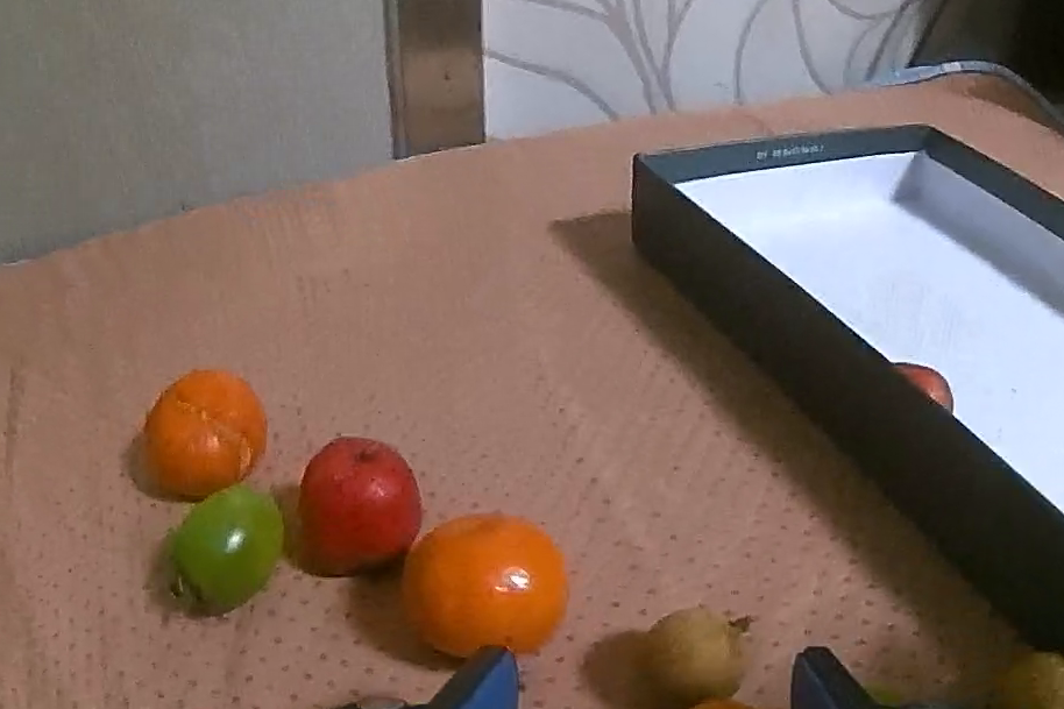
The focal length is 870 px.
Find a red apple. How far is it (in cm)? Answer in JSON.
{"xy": [359, 503], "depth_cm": 21.1}
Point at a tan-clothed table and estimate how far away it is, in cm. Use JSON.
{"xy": [77, 339], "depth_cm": 30.3}
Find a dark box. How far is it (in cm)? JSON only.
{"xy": [889, 419], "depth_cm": 24.8}
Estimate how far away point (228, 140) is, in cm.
44.9
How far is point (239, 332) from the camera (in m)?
0.310
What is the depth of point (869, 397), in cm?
25.4
